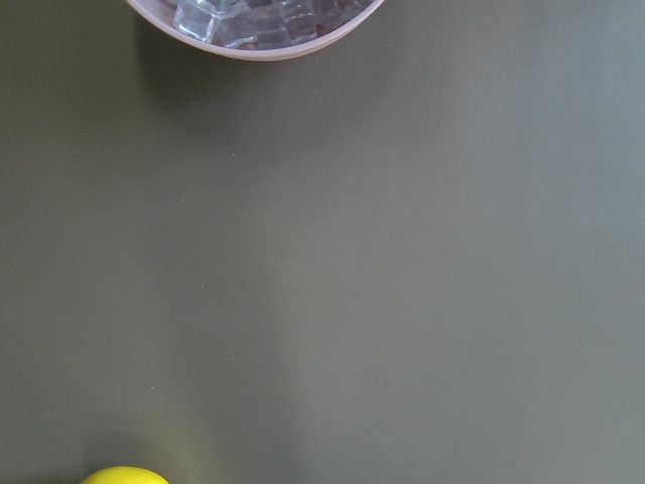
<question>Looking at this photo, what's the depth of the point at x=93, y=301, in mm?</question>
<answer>378 mm.</answer>
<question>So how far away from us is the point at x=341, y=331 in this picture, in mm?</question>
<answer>381 mm.</answer>
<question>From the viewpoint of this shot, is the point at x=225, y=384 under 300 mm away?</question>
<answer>Nope.</answer>
